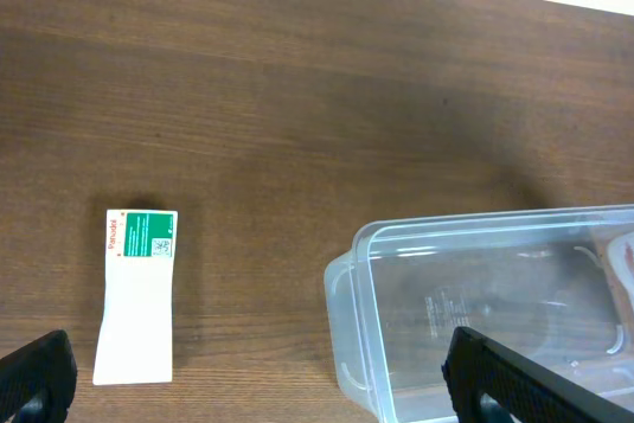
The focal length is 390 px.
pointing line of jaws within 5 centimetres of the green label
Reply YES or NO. NO
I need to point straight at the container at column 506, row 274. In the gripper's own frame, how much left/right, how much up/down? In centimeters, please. It's 22.9 centimetres to the right and 13.7 centimetres down.
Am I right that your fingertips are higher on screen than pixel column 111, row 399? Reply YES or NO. YES.
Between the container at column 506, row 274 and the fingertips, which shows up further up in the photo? In the photo, the container at column 506, row 274 appears further up.
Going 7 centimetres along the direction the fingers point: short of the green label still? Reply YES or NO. YES
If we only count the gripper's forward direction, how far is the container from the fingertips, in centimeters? The container: 22.8 centimetres.
